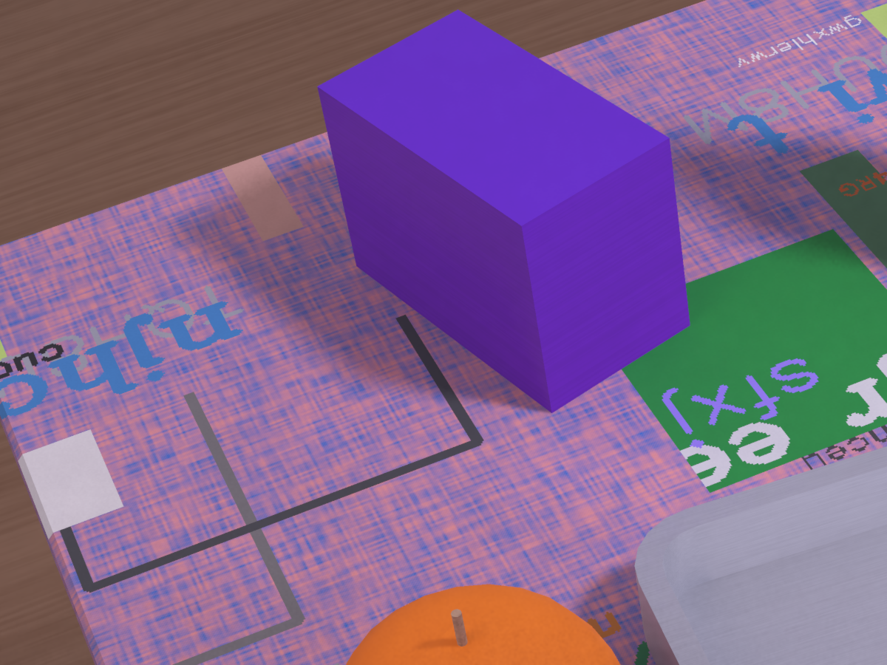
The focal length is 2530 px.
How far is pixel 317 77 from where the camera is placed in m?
2.333

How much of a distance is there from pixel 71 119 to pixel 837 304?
5.369 feet

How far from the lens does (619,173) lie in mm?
732

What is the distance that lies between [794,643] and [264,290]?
0.776ft

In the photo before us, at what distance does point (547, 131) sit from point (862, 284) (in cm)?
11.5

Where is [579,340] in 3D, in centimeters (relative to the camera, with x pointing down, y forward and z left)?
(0.3, 75.5, -4.0)

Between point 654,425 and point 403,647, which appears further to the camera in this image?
point 654,425

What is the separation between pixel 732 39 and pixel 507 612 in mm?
348

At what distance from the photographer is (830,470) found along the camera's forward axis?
692 millimetres

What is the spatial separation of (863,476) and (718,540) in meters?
0.043

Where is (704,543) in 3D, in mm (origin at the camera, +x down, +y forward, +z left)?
(57, 688, -71)

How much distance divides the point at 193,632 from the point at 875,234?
0.833 ft

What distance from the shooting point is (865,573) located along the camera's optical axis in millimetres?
691

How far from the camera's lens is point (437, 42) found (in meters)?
0.794

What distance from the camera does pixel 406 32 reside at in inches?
93.18

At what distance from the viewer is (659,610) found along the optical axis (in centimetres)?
66.2

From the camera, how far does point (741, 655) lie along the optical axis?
675mm

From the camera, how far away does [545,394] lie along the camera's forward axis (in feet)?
2.495

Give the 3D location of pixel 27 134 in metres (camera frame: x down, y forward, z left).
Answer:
(-0.183, 2.332, 0.383)

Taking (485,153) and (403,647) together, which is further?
(485,153)
